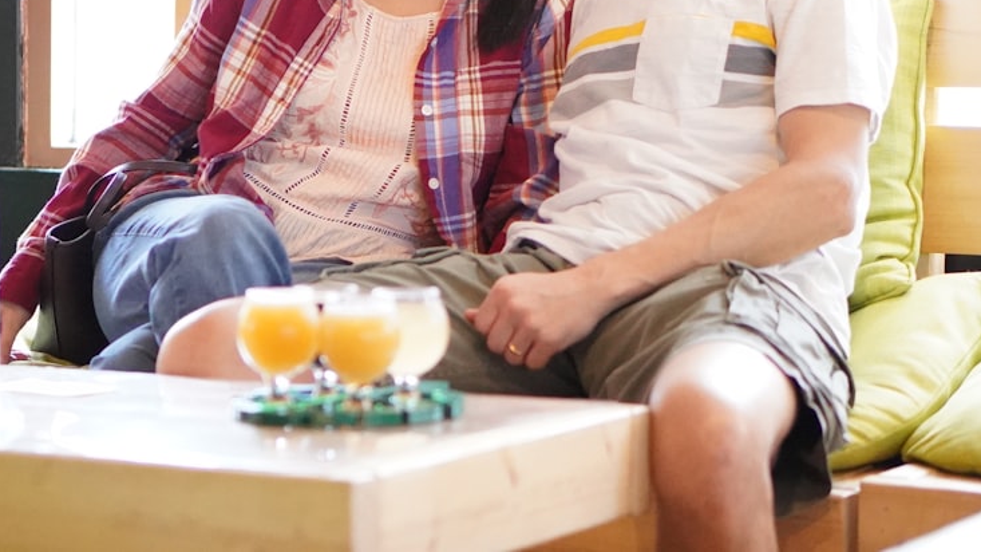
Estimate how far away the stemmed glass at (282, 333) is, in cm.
155.5
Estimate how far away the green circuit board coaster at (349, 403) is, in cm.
149.3
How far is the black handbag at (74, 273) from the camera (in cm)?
237.5
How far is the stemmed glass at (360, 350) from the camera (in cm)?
152.3
